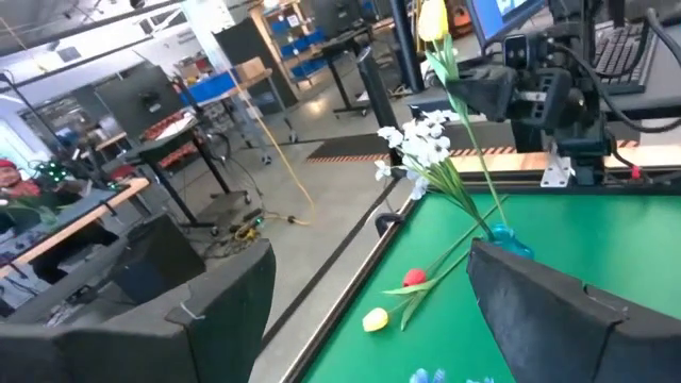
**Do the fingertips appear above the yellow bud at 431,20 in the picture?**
no

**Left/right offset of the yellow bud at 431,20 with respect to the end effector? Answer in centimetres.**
right 8.8 cm

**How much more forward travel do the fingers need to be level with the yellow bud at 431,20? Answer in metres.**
0.337 m

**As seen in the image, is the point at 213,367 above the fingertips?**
no

